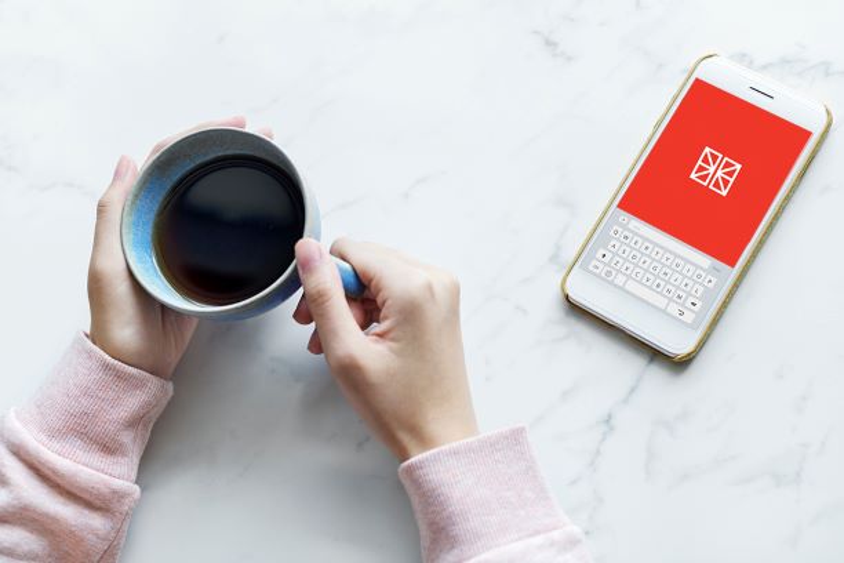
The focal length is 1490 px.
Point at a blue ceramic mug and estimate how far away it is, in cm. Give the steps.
Pixel: (157, 195)
Endpoints: (135, 181), (362, 294)
Span in pixels = sqrt((362 - 135)^2 + (294 - 181)^2) = 254 px
Actual span: about 11.4 cm
Depth = focal length * actual span / span in pixels = 1490 * 11.4 / 254 = 66.9 cm
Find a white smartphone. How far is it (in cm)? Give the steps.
Pixel: (695, 207)
Endpoints: (618, 326), (775, 83)
Span in pixels = sqrt((775 - 618)^2 + (326 - 83)^2) = 289 px
Actual span: about 14.2 cm
Depth = focal length * actual span / span in pixels = 1490 * 14.2 / 289 = 73.2 cm
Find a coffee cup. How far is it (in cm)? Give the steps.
Pixel: (174, 186)
Endpoints: (130, 195), (364, 289)
Span in pixels = sqrt((364 - 130)^2 + (289 - 195)^2) = 252 px
Actual span: about 11.4 cm
Depth = focal length * actual span / span in pixels = 1490 * 11.4 / 252 = 67.4 cm
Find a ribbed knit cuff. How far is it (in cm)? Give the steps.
Pixel: (95, 410)
Endpoints: (18, 409), (155, 420)
Span in pixels = sqrt((155 - 18)^2 + (420 - 409)^2) = 137 px
Actual span: about 6.4 cm
Depth = focal length * actual span / span in pixels = 1490 * 6.4 / 137 = 69.6 cm
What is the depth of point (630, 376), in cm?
72.1
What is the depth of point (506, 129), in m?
0.746
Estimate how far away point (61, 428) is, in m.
0.688
